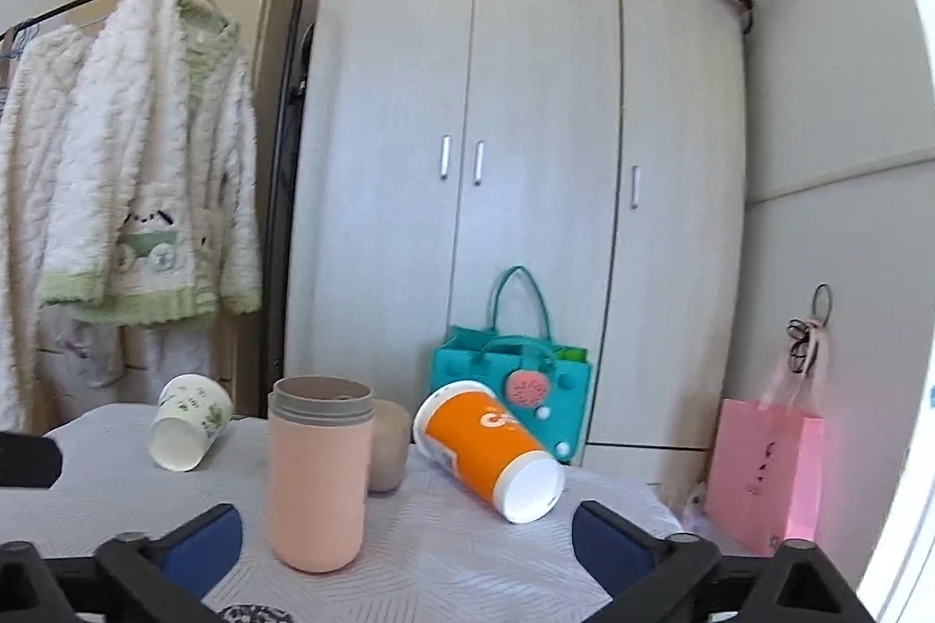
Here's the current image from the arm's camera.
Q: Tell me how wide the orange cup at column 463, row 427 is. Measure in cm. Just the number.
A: 6.9
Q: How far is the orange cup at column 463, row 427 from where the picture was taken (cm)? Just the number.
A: 44.5
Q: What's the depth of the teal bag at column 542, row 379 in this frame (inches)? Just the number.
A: 36.1
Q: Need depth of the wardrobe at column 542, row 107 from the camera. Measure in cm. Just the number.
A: 100.5
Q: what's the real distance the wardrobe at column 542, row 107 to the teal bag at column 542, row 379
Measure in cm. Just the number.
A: 60.2
